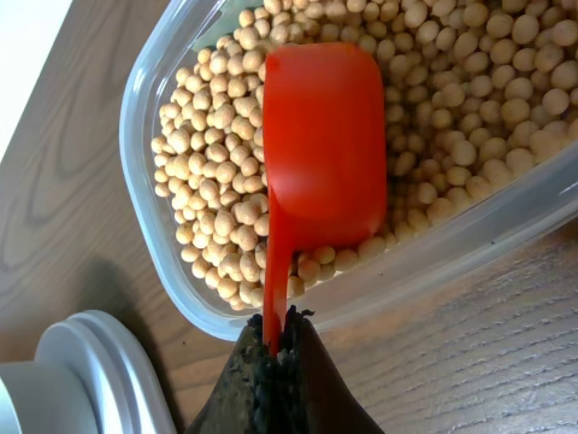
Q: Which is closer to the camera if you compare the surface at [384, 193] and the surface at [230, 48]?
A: surface at [384, 193]
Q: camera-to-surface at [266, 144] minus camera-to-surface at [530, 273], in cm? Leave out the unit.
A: -3.9
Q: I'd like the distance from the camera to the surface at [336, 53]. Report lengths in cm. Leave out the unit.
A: 10.6
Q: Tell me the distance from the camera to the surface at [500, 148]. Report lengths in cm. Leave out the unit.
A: 11.0
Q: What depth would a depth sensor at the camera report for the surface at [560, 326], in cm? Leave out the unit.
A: 13.6
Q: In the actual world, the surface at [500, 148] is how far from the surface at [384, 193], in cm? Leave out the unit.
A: 3.5
